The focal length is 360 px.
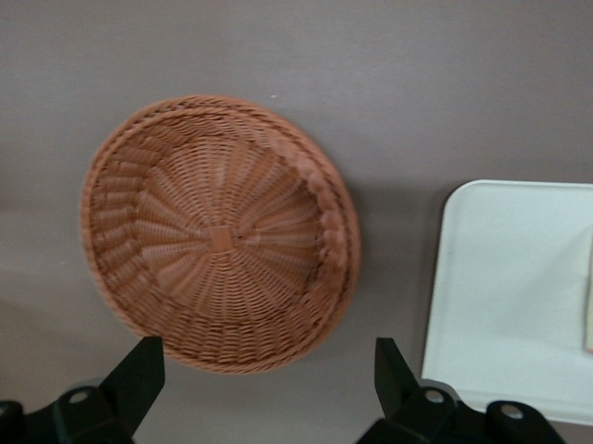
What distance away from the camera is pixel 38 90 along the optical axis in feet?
1.316

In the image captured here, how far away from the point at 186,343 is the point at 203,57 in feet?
1.025

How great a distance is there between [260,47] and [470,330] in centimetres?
37.3

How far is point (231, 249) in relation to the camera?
0.400 metres

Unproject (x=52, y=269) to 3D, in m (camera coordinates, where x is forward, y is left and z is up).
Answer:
(0.463, 0.320, -0.056)

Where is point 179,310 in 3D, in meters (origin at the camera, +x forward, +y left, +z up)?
(0.430, 0.144, -0.100)

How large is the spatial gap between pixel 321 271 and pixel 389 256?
76 millimetres

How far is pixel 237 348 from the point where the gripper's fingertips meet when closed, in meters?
0.266

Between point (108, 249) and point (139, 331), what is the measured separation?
0.321 feet

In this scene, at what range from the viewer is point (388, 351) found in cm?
13.0

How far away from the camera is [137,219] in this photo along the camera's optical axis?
410mm

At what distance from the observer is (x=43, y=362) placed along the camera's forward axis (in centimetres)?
50.7

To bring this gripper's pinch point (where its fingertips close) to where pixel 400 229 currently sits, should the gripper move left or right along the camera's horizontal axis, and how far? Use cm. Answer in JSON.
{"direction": "right", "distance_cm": 12.0}

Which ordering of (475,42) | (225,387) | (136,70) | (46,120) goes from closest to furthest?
(475,42)
(136,70)
(46,120)
(225,387)

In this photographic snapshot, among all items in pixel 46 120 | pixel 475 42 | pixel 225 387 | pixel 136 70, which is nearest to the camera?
pixel 475 42

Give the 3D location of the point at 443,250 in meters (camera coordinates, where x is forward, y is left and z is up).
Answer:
(0.376, -0.151, -0.025)

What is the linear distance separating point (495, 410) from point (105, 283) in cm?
39.7

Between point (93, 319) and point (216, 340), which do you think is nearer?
point (216, 340)

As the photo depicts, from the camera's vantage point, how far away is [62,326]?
0.485 meters

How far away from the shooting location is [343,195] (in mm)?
320

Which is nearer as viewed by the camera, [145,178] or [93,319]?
[145,178]

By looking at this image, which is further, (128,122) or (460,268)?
(460,268)

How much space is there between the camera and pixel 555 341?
1.263 ft

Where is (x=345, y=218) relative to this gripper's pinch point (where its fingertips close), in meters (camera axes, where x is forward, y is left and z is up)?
(0.168, -0.054, 0.060)

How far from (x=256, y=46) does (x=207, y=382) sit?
16.11 inches

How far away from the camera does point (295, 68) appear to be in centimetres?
35.4

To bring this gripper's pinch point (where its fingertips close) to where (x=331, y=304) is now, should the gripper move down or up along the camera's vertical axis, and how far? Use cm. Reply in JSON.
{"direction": "down", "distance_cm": 2.6}
